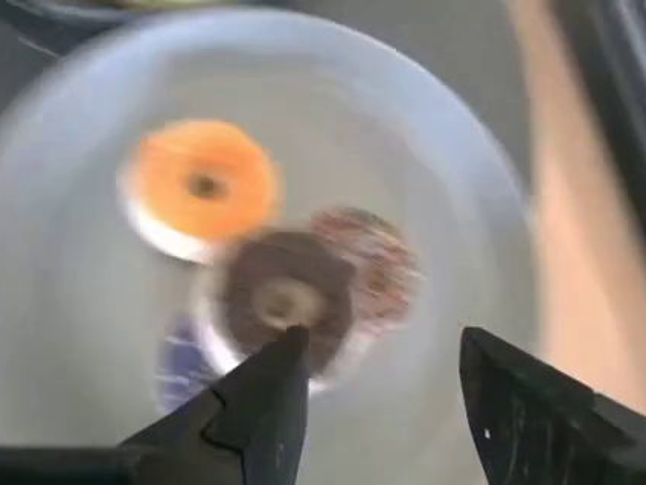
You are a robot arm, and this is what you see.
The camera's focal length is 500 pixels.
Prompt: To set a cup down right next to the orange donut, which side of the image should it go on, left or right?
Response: left

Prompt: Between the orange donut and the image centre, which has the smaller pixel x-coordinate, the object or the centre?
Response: the object

